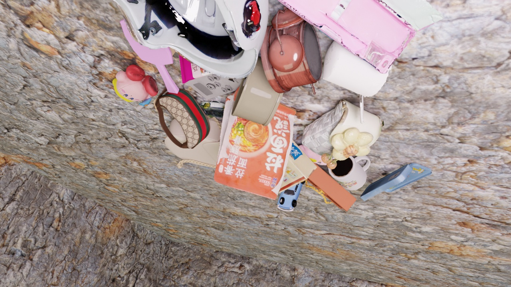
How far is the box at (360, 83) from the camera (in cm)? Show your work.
Opposite edges: (326, 53), (383, 86)
True span parallel to the image plane ≈ 11.9 cm
Span in the image = sqrt((383 - 326)^2 + (86 - 53)^2) = 66 px
Focal length ≈ 370 px
Depth = focal length * true span / span in the image = 370 * 11.9 / 66 = 66.7 cm
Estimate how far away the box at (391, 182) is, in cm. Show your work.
Opposite edges: (360, 197), (427, 167)
True span parallel to the image plane ≈ 20.5 cm
Span in the image = sqrt((427 - 360)^2 + (197 - 167)^2) = 73 px
Depth = focal length * true span / span in the image = 370 * 20.5 / 73 = 103.9 cm
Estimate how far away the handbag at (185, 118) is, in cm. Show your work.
Opposite edges: (162, 91), (199, 143)
True span parallel to the image plane ≈ 16.6 cm
Span in the image = sqrt((199 - 162)^2 + (143 - 91)^2) = 64 px
Depth = focal length * true span / span in the image = 370 * 16.6 / 64 = 96.0 cm
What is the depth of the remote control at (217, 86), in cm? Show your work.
Opposite edges: (185, 83), (242, 79)
True span parallel to the image plane ≈ 13.3 cm
Span in the image = sqrt((242 - 185)^2 + (83 - 79)^2) = 57 px
Depth = focal length * true span / span in the image = 370 * 13.3 / 57 = 86.3 cm
